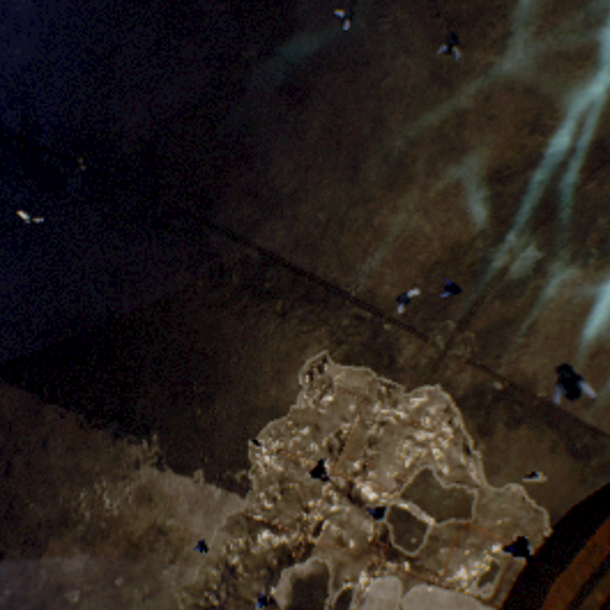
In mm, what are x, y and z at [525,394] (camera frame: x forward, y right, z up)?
(3686, 1037, -437)

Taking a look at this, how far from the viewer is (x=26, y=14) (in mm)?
2688

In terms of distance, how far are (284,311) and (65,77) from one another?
4.16 ft

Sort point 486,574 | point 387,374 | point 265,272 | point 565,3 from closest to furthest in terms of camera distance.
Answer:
point 565,3, point 265,272, point 387,374, point 486,574

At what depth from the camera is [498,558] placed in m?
3.81

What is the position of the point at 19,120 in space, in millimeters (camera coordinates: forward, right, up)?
(2774, -1120, 716)

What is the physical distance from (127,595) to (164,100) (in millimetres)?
1992

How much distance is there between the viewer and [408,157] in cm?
300

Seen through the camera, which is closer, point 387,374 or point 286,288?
point 286,288

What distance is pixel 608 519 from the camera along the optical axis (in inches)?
150

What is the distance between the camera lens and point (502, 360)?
11.7 ft

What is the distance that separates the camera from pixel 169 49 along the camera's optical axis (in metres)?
2.72

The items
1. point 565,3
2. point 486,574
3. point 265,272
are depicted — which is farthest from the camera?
point 486,574

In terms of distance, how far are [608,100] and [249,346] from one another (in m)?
1.67

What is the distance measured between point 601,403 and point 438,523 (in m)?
1.03

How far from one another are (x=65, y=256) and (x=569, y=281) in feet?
7.30

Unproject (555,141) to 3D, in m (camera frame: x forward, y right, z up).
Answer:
(3.07, 0.97, 0.64)

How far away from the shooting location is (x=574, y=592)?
3.74m

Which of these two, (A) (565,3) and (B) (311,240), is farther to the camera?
(B) (311,240)

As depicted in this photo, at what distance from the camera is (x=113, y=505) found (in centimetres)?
288

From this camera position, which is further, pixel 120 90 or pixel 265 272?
pixel 265 272

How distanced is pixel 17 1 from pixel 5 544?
210cm

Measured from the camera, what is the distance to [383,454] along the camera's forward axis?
3.43 meters
